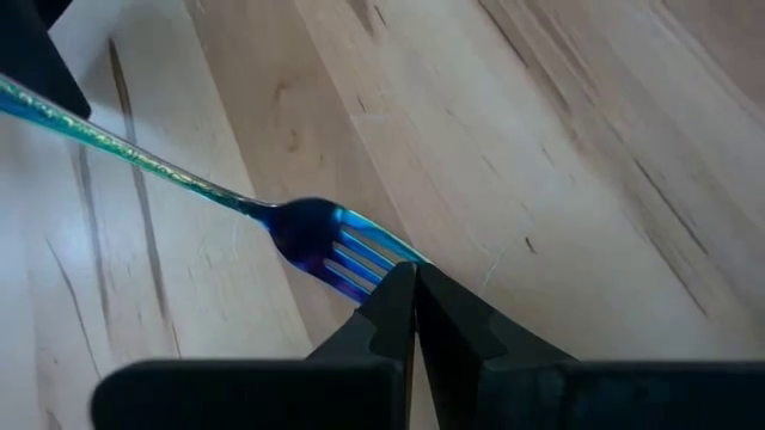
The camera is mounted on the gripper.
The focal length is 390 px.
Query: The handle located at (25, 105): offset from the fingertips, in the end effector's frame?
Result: Go 0.126 m left, 0.045 m up and 0.033 m forward.
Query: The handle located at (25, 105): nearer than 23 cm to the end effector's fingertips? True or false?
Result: True
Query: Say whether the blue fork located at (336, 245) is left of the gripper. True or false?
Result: True
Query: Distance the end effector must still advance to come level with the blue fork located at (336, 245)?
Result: It's 0.016 m.
